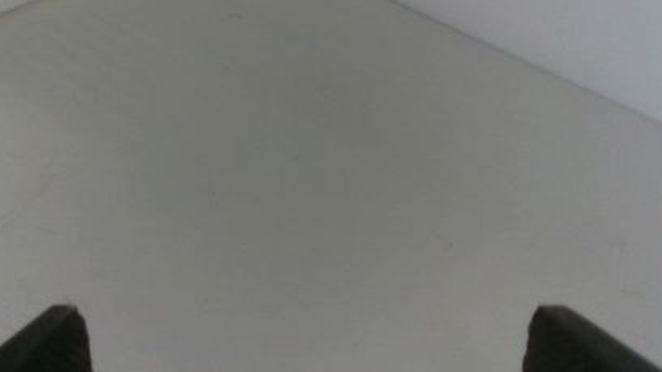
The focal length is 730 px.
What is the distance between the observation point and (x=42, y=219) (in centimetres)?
41.6

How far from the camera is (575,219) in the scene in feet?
1.54

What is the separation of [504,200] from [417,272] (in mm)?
90

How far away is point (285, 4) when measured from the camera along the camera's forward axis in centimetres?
62.0

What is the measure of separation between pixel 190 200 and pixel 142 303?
8.0 centimetres

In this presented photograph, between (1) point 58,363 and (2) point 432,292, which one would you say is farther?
(2) point 432,292

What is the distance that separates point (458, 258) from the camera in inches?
17.13

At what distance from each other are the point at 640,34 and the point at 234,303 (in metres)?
0.34

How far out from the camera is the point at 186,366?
362mm

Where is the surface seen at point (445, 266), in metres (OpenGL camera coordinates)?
(0.066, -0.046, -0.430)

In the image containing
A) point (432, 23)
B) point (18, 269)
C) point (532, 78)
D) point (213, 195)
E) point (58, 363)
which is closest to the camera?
point (58, 363)

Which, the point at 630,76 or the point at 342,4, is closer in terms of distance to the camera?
the point at 630,76

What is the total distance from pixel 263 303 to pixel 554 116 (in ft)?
0.90

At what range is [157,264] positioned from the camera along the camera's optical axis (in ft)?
1.33

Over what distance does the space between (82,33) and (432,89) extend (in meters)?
0.27

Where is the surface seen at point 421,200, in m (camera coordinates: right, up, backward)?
(0.057, -0.009, -0.467)

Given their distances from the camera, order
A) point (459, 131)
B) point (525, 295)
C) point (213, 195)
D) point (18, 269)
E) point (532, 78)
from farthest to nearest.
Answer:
point (532, 78)
point (459, 131)
point (213, 195)
point (525, 295)
point (18, 269)

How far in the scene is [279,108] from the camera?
517 mm

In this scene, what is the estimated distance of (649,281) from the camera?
43.9cm

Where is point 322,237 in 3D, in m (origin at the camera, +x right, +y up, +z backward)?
(-0.005, -0.031, -0.435)

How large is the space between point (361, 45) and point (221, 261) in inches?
9.81

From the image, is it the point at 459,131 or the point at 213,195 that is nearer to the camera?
the point at 213,195

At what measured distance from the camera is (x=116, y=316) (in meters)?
0.38
